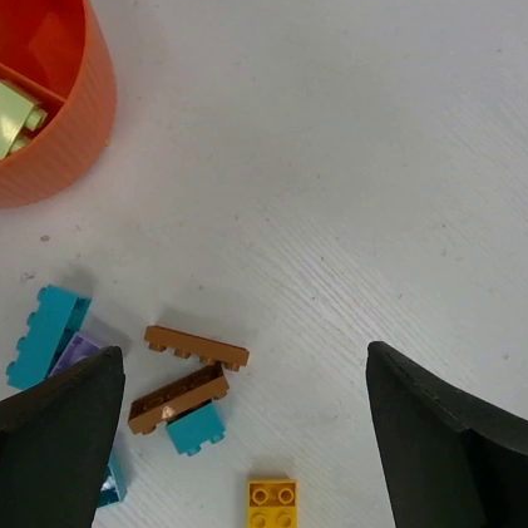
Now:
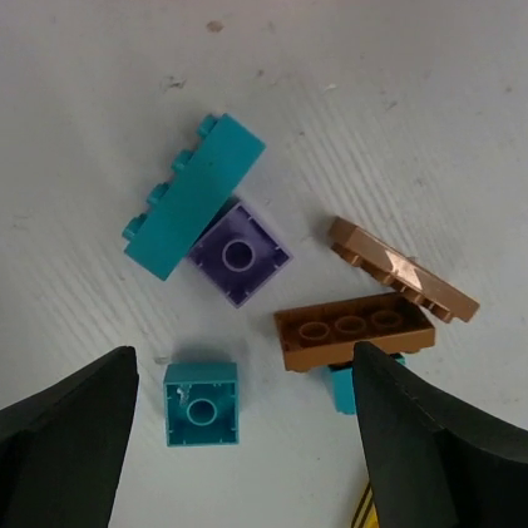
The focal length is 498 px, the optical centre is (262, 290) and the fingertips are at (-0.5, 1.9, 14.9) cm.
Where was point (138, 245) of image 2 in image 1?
[15, 376]
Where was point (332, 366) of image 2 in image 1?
[168, 420]
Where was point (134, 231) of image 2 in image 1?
[11, 368]
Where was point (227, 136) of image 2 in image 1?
[52, 296]
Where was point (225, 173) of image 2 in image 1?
[56, 317]
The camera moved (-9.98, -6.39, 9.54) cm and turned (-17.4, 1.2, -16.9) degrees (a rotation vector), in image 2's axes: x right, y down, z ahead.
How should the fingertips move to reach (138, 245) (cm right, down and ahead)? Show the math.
Same point in image 1: (15, 376)
Lens distortion: small
Without the rotation = (15, 376) rotated by (17.4, -1.2, 16.9) degrees = (6, 146)
Parallax in x = 6 − 138 = -132 px
Pixels from centre = 6 − 262 = -256 px
Depth = (focal length × move right − pixels from centre × move ahead) / parallax = (498 × (-9.98) − (-256) × 9.54) / (-132) = (-4970.04 − (-2442.24)) / (-132) = -2527.8 / (-132) = 19.2 cm
Right of the camera = (x − centre x) × depth / focal length = (138 − 262) × 19.2 / 498 = -4.8 cm
Down from the camera = (y − centre y) × depth / focal length = (245 − 290) × 19.2 / 498 = -1.7 cm
Offset = (right, down, depth) − fingertips = (-4.8, -1.7, 19.2) − (-0.5, 1.9, 14.9) = (-4.3, -3.6, 4.3) cm
Between the fingers? no
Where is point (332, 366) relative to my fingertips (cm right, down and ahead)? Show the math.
Same point in image 1: (168, 420)
Lens distortion: small
Without the rotation = (168, 420) rotated by (17.4, -1.2, 16.9) degrees = (148, 235)
Parallax in x = 148 − 332 = -184 px
Pixels from centre = 148 − 262 = -114 px
Depth = (focal length × move right − pixels from centre × move ahead) / parallax = (498 × (-9.98) − (-114) × 9.54) / (-184) = (-4970.04 − (-1087.56)) / (-184) = -3882.48 / (-184) = 21.1 cm
Right of the camera = (x − centre x) × depth / focal length = (332 − 262) × 21.1 / 498 = 3.0 cm
Down from the camera = (y − centre y) × depth / focal length = (366 − 290) × 21.1 / 498 = 3.2 cm
Offset = (right, down, depth) − fingertips = (3.0, 3.2, 21.1) − (-0.5, 1.9, 14.9) = (3.5, 1.3, 6.2) cm
Between the fingers? no
